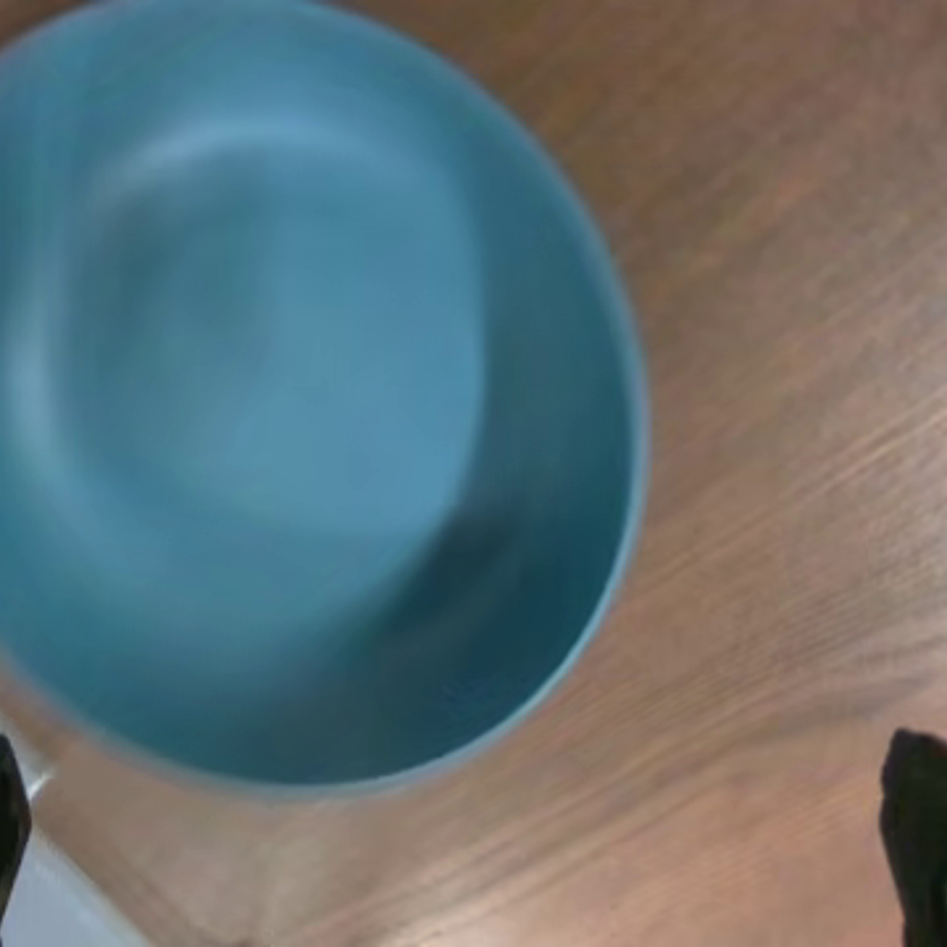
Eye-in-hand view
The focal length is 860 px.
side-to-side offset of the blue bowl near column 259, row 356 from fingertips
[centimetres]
5.2 centimetres left.
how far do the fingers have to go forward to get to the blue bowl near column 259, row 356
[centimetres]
16.8 centimetres.
